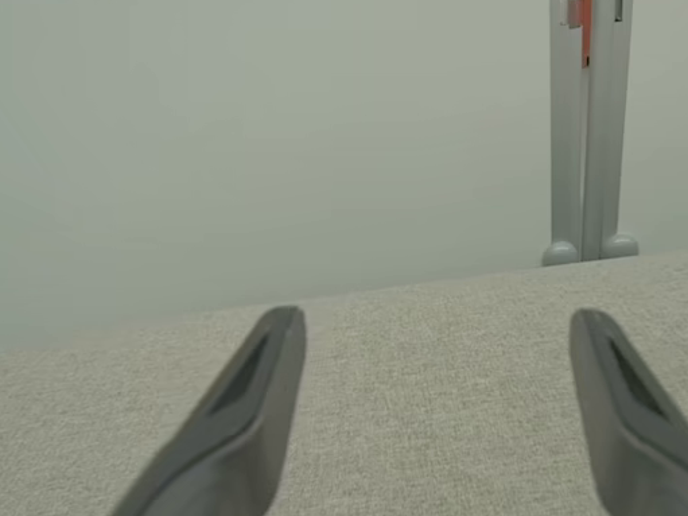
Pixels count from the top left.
Which of point (458, 411) or point (541, 134) is the shorter distance from the camera? Point (458, 411)
Find out if point (663, 169) is farther than 900 mm from the camera
(Y/N) N
What's the distance to point (162, 258) from the camera position? Roughly is fine. 732 mm
What is the true 3D distance from point (416, 49) to point (162, 258)? Roughly is fine. 343 mm
Tell me the distance from the viewpoint to point (388, 128). Roughly is fine. 667 mm
I'd like the distance from the camera to point (368, 77). Roughly is fine. 646 mm
How far from point (458, 411) is point (368, 77)? Roughly is fine. 434 mm
